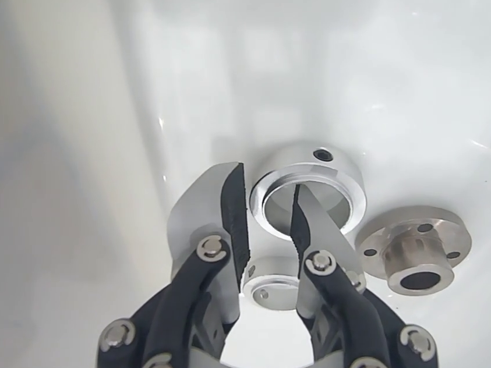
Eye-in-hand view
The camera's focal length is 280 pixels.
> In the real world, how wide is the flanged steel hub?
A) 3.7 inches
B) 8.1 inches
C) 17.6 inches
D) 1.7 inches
D) 1.7 inches
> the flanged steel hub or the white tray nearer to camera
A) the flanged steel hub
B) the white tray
B) the white tray
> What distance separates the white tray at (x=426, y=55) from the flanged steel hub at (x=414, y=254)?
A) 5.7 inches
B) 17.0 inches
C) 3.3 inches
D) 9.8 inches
C) 3.3 inches
